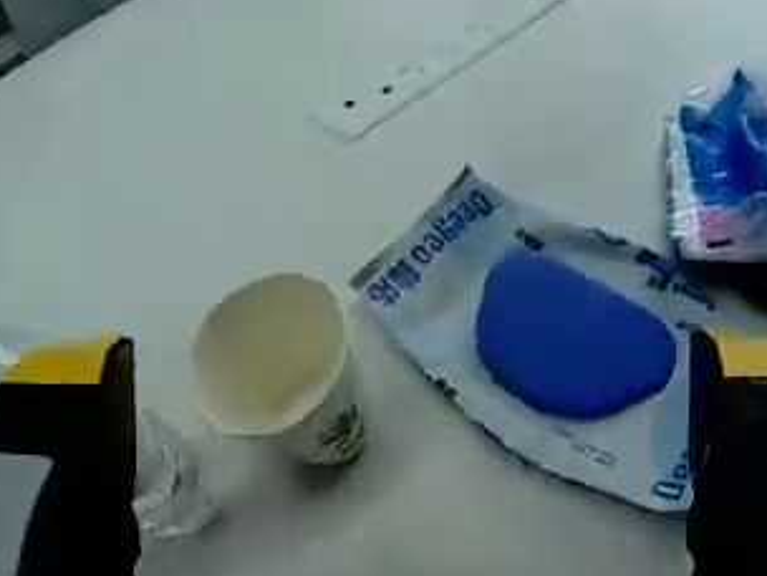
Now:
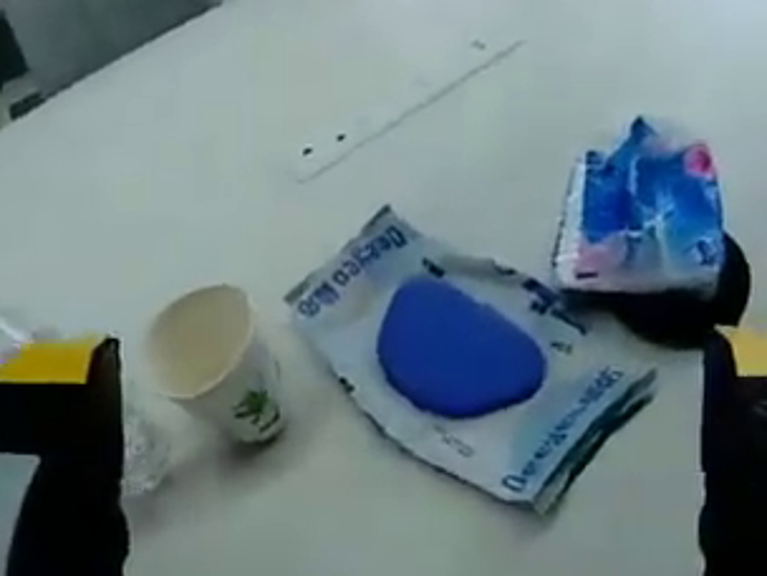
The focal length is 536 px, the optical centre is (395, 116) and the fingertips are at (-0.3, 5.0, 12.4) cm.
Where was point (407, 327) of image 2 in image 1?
[510, 312]
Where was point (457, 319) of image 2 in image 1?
[570, 300]
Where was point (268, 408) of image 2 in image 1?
[356, 424]
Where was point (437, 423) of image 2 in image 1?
[562, 426]
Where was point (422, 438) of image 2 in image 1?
[546, 446]
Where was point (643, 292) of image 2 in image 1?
out of view
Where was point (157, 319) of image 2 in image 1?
[210, 320]
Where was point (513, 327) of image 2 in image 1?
[635, 306]
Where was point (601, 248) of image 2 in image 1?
[734, 213]
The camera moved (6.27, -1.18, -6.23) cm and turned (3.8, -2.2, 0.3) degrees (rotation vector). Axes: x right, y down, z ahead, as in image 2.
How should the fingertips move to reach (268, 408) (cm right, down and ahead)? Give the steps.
In image 1: (356, 424)
Lens distortion: too large to triangulate
Estimated depth ≈ 25.9 cm
Right of the camera ≈ -7.0 cm
Down from the camera ≈ 16.1 cm
From the fingertips = (right, down, depth) - fingertips = (-7.0, 16.1, 25.9) - (-0.3, 5.0, 12.4) = (-6.7, 11.1, 13.5) cm
If I closed now, would that point be between the fingertips? no
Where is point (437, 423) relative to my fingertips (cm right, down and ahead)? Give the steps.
In image 1: (562, 426)
Lens distortion: too large to triangulate
Estimated depth ≈ 25.6 cm
Right of the camera ≈ 2.3 cm
Down from the camera ≈ 16.6 cm
From the fingertips = (right, down, depth) - fingertips = (2.3, 16.6, 25.6) - (-0.3, 5.0, 12.4) = (2.6, 11.6, 13.2) cm
If I closed now, would that point be between the fingertips? no
